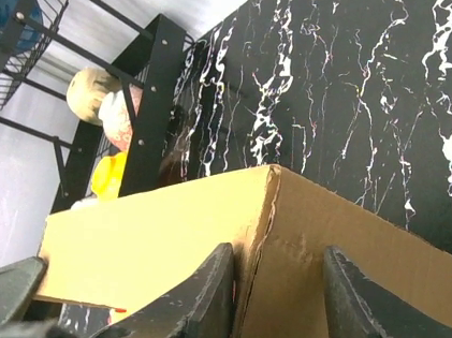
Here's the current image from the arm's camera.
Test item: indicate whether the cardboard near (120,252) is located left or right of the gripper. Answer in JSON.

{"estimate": "left"}

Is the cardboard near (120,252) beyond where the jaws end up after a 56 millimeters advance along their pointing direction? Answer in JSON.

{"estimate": false}

